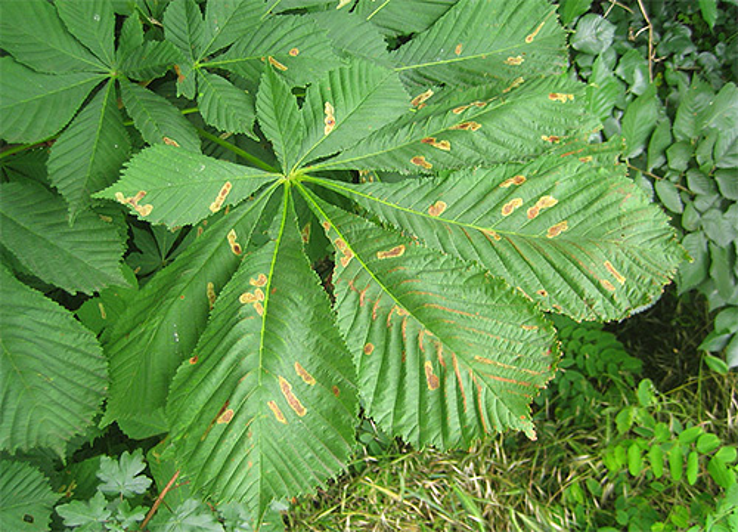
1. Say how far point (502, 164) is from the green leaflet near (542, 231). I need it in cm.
About 4.3 cm
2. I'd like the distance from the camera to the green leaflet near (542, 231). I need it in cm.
About 37.1 cm
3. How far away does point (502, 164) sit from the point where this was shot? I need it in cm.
About 38.2 cm
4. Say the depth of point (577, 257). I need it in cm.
About 36.7 cm
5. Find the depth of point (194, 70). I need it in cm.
About 39.8 cm
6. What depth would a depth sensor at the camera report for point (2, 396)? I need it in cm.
About 38.0 cm
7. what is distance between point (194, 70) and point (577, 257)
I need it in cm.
About 23.5 cm
